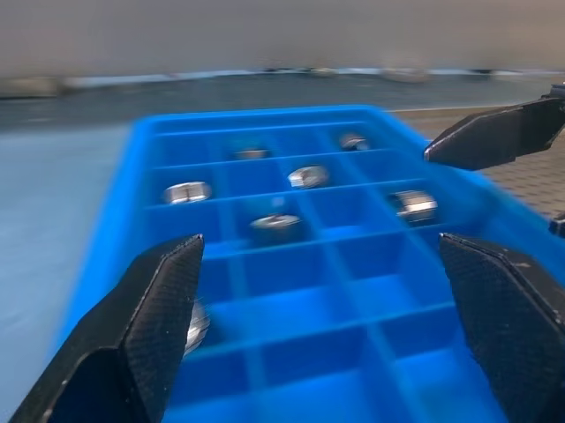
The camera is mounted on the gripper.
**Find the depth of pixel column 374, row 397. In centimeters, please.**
14.1 cm

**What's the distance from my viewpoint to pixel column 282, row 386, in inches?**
5.8 in

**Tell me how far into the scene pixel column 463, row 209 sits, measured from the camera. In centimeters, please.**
22.1 cm

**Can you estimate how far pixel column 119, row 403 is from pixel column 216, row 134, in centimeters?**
26.3 cm

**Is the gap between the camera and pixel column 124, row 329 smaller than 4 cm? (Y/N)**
N

